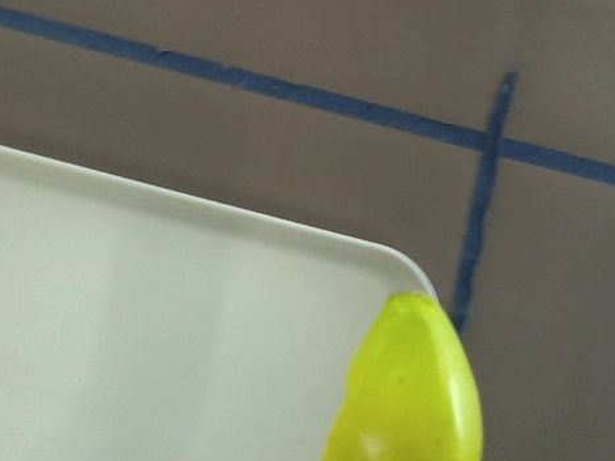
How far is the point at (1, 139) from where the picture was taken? The camera is separated from the point at (1, 139) by 292 mm.
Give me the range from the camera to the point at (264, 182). The depth of the point at (264, 182) is 292 mm.
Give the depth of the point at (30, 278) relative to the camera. The estimated depth of the point at (30, 278) from the camera is 287 mm.
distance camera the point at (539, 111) The depth of the point at (539, 111) is 296 mm.
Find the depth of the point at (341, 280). The point at (341, 280) is at a depth of 287 mm.
